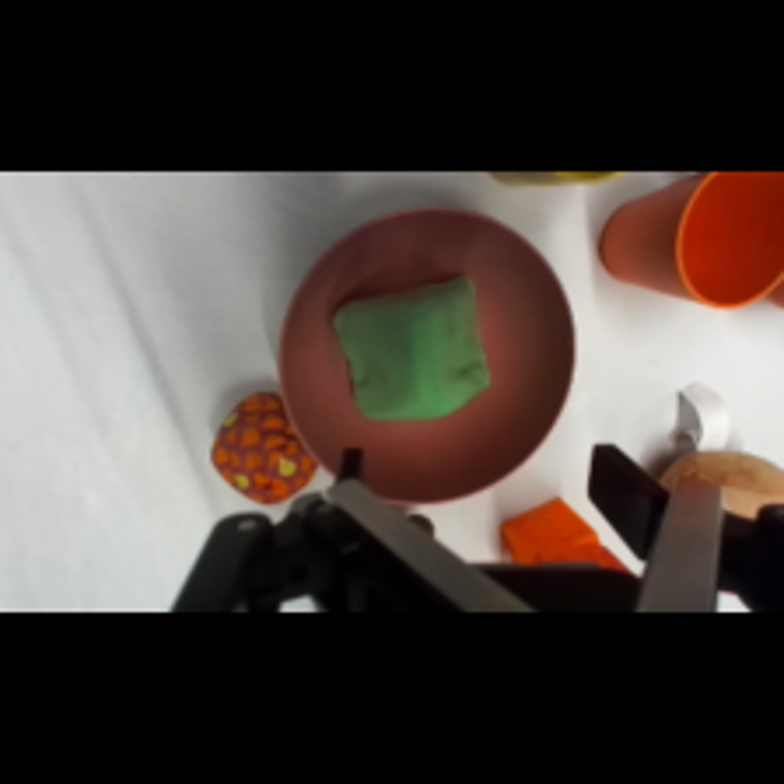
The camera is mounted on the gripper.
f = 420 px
If a hook dragged the pink bowl at column 526, row 323 horizontally until it reached the nearer side edge of the picture, would it move right or left?
A) right B) left
=> A)
Does dragging the orange block at column 554, row 533 rightward take it away from the middle of the image?
A) no B) yes
=> B)
